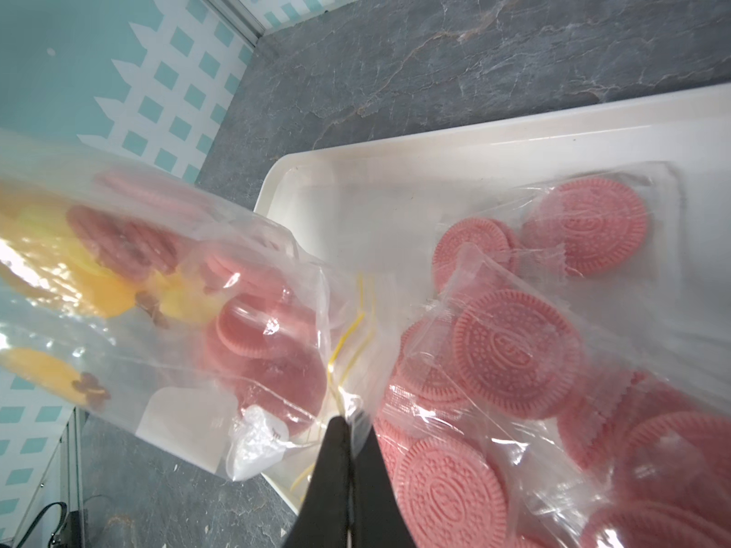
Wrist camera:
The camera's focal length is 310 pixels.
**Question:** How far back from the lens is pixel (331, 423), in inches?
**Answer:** Around 3.5 in.

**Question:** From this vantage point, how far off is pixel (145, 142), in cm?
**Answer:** Around 50.0 cm.

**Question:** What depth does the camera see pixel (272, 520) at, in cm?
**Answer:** Around 21.8 cm.

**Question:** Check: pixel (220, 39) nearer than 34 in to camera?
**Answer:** Yes.

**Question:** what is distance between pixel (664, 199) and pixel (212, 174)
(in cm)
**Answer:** Around 50.3 cm.

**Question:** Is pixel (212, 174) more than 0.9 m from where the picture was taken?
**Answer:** No.

